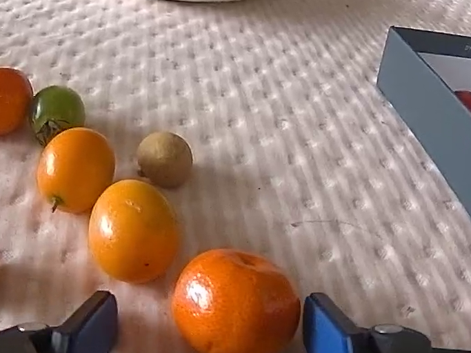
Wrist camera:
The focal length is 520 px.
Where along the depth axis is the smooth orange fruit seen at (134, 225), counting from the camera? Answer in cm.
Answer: It's 16.7cm away.
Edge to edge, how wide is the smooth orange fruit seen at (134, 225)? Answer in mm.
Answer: 31mm, roughly.
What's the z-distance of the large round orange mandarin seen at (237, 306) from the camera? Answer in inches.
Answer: Roughly 5.6in from the viewpoint.
